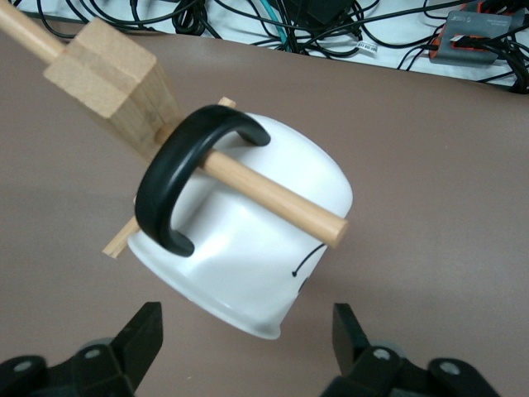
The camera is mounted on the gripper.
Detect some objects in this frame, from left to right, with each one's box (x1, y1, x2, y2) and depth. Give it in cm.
1. white mug: [128, 114, 353, 339]; 13.7 cm
2. gray electronic device: [429, 11, 512, 65]; 45.9 cm

